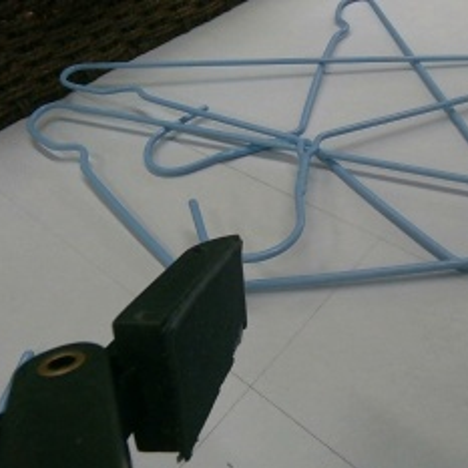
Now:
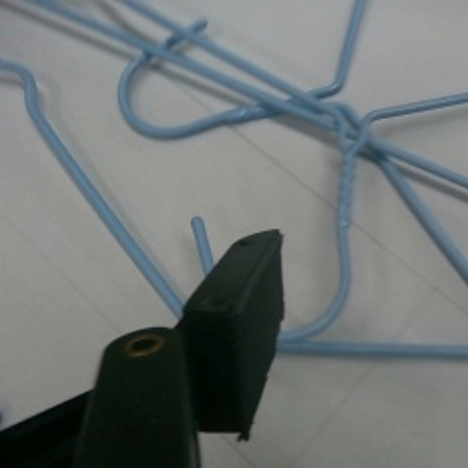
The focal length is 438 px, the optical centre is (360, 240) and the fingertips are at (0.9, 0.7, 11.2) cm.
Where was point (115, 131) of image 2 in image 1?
[140, 177]
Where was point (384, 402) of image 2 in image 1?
[342, 316]
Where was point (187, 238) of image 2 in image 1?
[188, 230]
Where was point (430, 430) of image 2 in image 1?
[382, 331]
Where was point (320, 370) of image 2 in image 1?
[288, 300]
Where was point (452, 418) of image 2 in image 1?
[400, 320]
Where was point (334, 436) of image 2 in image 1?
[301, 345]
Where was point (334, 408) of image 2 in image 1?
[301, 326]
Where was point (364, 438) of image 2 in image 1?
[326, 344]
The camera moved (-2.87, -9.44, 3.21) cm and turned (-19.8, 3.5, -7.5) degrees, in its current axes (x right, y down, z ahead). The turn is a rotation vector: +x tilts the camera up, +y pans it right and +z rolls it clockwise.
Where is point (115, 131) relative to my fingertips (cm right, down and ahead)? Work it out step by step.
Same point in image 1: (140, 177)
Lens distortion: small
With the camera's turn undone = (140, 177) rotated by (19.8, -3.5, 7.5) degrees = (95, -35)
Disparity in y = -35 - 131 = -166 px
Pixels from centre = -35 - 240 = -275 px
Depth = (focal length * move down - pixels from centre * move ahead) / disparity = (438 * (-9.44) - (-275) * 3.21) / (-166) = (-4134.72 - (-882.75)) / (-166) = -3251.97 / (-166) = 19.6 cm
Right of the camera = (x - centre x) * depth / focal length = (115 - 360) * 19.6 / 438 = -11.0 cm
Down from the camera = (y - centre y) * depth / focal length = (131 - 240) * 19.6 / 438 = -4.9 cm
From the fingertips = (right, down, depth) - fingertips = (-11.0, -4.9, 19.6) - (0.9, 0.7, 11.2) = (-11.9, -5.6, 8.4) cm
Between the fingers? no
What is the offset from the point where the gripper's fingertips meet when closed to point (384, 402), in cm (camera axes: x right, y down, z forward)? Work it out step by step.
Same point in image 1: (342, 316)
Lens distortion: small
With the camera's turn undone = (342, 316) rotated by (19.8, -3.5, 7.5) degrees = (315, 159)
Disparity in y = 159 - 402 = -243 px
Pixels from centre = 159 - 240 = -81 px
Depth = (focal length * move down - pixels from centre * move ahead) / disparity = (438 * (-9.44) - (-81) * 3.21) / (-243) = (-4134.72 - (-260.01)) / (-243) = -3874.71 / (-243) = 15.9 cm
Right of the camera = (x - centre x) * depth / focal length = (384 - 360) * 15.9 / 438 = 0.9 cm
Down from the camera = (y - centre y) * depth / focal length = (402 - 240) * 15.9 / 438 = 5.9 cm
From the fingertips = (right, down, depth) - fingertips = (0.9, 5.9, 15.9) - (0.9, 0.7, 11.2) = (0.0, 5.2, 4.7) cm
Between the fingers? no
